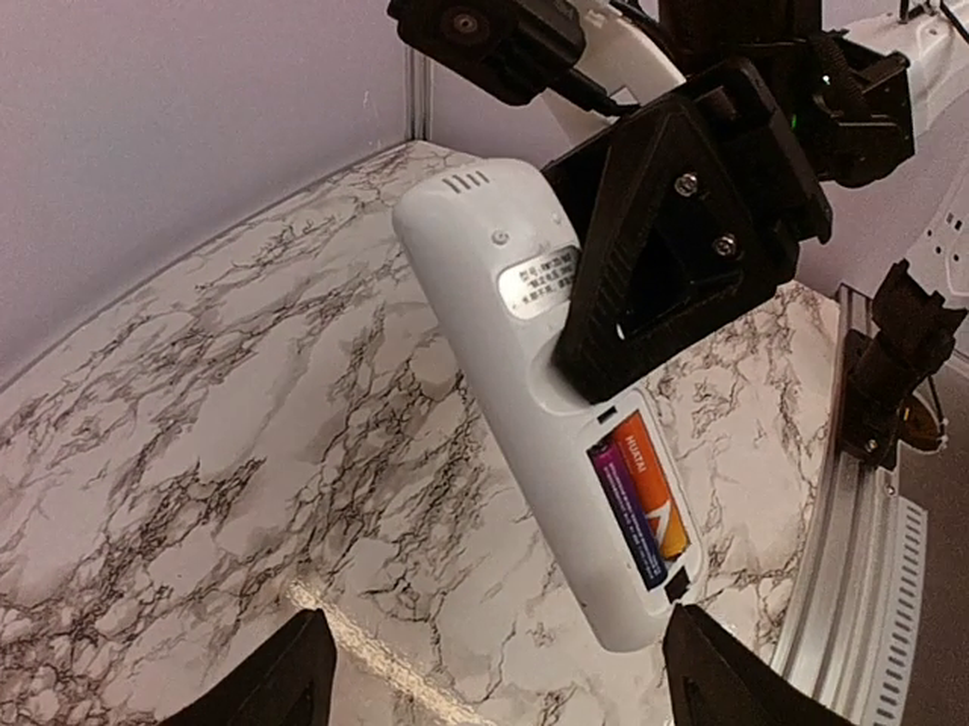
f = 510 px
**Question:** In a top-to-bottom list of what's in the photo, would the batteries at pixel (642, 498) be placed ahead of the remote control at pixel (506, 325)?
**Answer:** no

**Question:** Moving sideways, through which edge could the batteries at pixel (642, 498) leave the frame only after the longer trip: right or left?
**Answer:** left

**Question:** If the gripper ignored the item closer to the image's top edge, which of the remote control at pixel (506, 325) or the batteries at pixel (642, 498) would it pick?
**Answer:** the batteries

